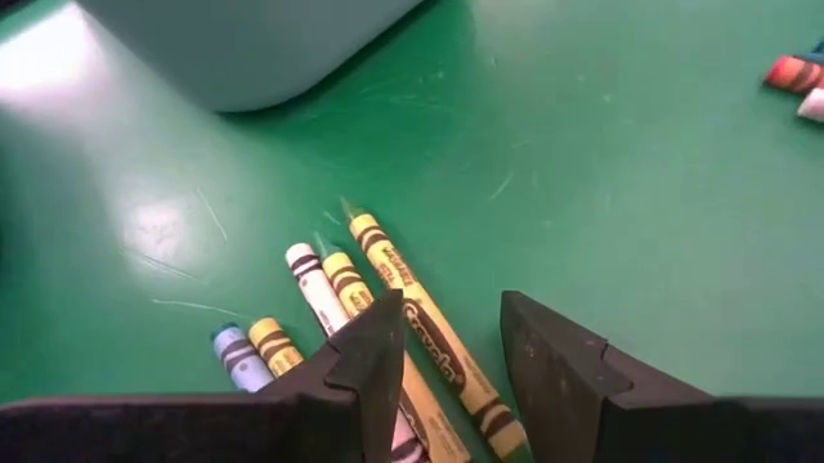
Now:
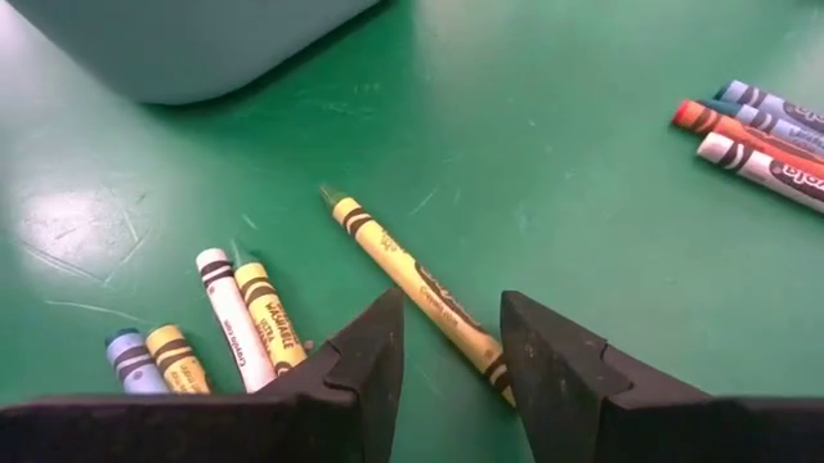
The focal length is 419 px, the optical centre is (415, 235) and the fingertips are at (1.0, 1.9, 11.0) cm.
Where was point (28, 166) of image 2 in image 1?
[127, 179]
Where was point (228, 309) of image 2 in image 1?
[321, 300]
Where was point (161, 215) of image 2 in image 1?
[246, 216]
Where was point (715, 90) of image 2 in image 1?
[814, 42]
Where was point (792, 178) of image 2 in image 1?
out of view
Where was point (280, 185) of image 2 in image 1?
[353, 180]
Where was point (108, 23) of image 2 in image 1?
[189, 37]
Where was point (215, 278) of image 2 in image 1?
[306, 271]
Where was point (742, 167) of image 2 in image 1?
out of view
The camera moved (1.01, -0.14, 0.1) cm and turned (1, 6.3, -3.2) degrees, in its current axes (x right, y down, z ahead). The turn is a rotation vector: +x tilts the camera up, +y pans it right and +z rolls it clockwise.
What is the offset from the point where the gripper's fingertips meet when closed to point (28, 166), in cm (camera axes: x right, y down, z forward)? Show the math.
Same point in image 1: (127, 179)
Lens distortion: small
With the camera's turn undone = (127, 179) rotated by (-1, -6.3, 3.2) degrees = (58, 163)
Disparity in x = 58 - 28 = 30 px
Pixels from centre = 58 - 415 = -357 px
Depth = (focal length × move right - pixels from centre × move ahead) / disparity = (419 × 1.01 - (-357) × 0.1) / 30 = (423.19 - (-35.7)) / 30 = 458.89 / 30 = 15.3 cm
Right of the camera ≈ -14.3 cm
Down from the camera ≈ -2.6 cm
From the fingertips = (right, down, depth) - fingertips = (-14.3, -2.6, 15.3) - (1.0, 1.9, 11.0) = (-15.3, -4.5, 4.3) cm
Is that point where the fingertips would close? no
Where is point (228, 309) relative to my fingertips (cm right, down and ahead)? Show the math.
Same point in image 1: (321, 300)
Lens distortion: small
With the camera's turn undone = (321, 300) rotated by (-1, -6.3, 3.2) degrees = (267, 303)
Disparity in x = 267 - 228 = 39 px
Pixels from centre = 267 - 415 = -148 px
Depth = (focal length × move right - pixels from centre × move ahead) / disparity = (419 × 1.01 - (-148) × 0.1) / 39 = (423.19 - (-14.8)) / 39 = 437.99 / 39 = 11.2 cm
Right of the camera = (x - centre x) × depth / focal length = (228 - 415) × 11.2 / 419 = -5.0 cm
Down from the camera = (y - centre y) × depth / focal length = (309 - 235) × 11.2 / 419 = 2.0 cm
From the fingertips = (right, down, depth) - fingertips = (-5.0, 2.0, 11.2) - (1.0, 1.9, 11.0) = (-6.0, 0.1, 0.2) cm
Is that point where the fingertips would close? no
